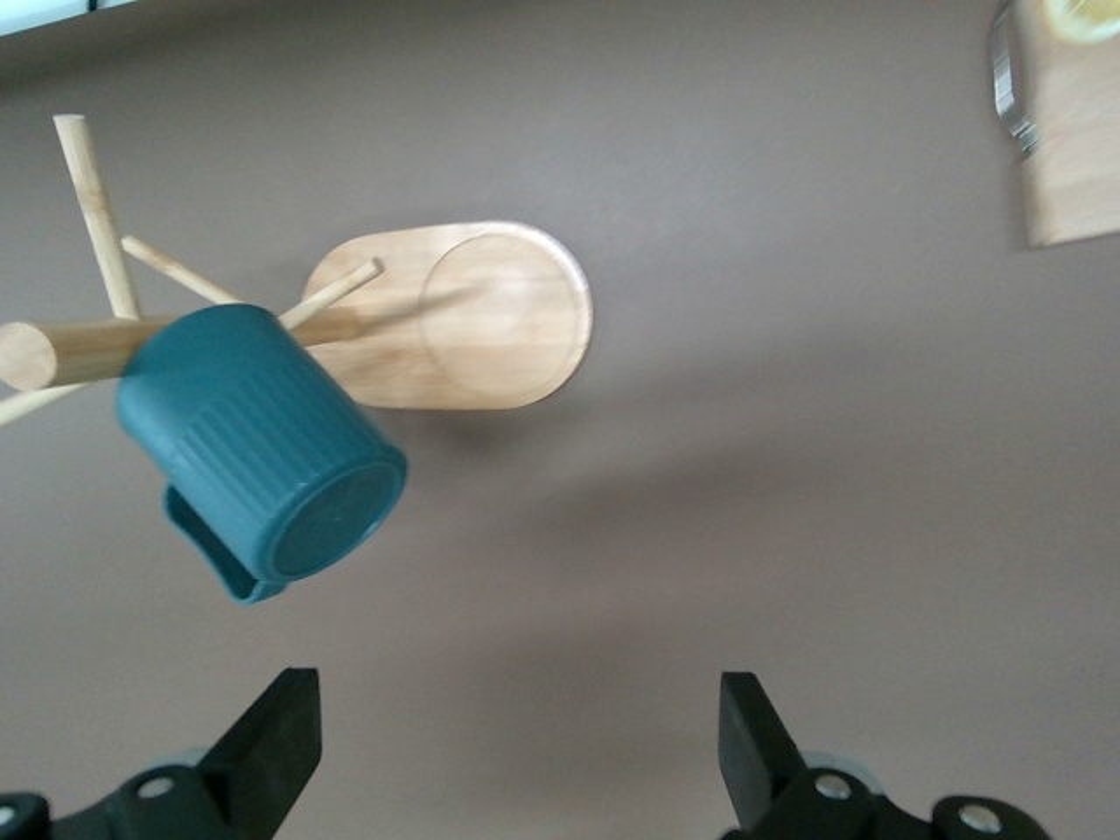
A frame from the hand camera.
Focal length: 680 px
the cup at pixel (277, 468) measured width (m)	0.12
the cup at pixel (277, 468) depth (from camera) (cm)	26
